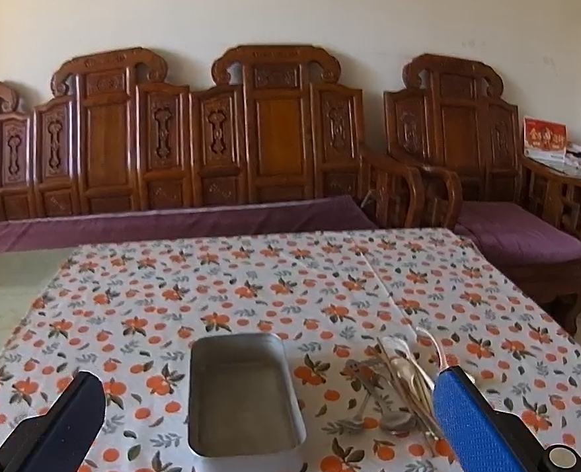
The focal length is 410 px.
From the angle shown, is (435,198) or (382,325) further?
(435,198)

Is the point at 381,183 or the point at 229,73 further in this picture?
the point at 229,73

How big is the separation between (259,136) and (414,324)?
1.131m

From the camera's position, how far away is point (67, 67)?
56.14 inches

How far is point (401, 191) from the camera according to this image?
1.235 metres

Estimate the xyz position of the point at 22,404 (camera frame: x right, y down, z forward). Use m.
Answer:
(-0.368, 0.228, 0.436)

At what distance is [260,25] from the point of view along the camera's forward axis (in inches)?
59.81

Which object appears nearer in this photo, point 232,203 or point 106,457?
point 106,457

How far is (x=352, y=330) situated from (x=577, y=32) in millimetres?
2209

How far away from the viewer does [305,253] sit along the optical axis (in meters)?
0.916

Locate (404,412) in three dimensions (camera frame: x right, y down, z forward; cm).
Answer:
(14.7, 22.0, 46.6)

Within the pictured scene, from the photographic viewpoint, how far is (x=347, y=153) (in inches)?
64.46

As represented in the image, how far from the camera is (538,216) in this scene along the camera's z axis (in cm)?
156.2

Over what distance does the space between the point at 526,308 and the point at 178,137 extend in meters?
1.356

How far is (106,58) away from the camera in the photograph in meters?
1.442

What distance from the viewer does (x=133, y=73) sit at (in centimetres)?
147.5

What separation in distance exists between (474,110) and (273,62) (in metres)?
0.918

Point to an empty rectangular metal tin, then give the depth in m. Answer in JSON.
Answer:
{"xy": [245, 408], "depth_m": 0.474}
